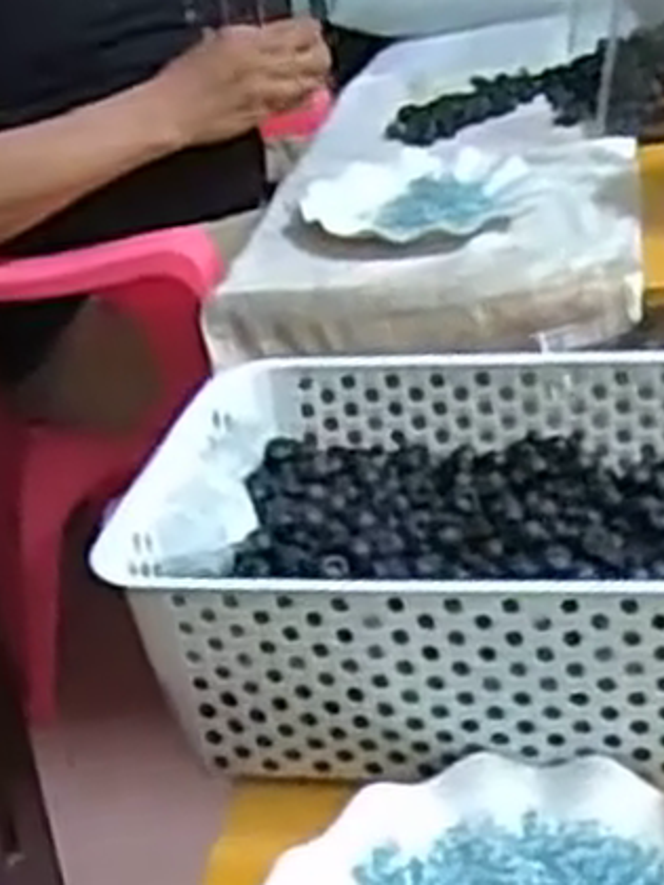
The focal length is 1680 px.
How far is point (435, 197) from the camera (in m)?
1.33
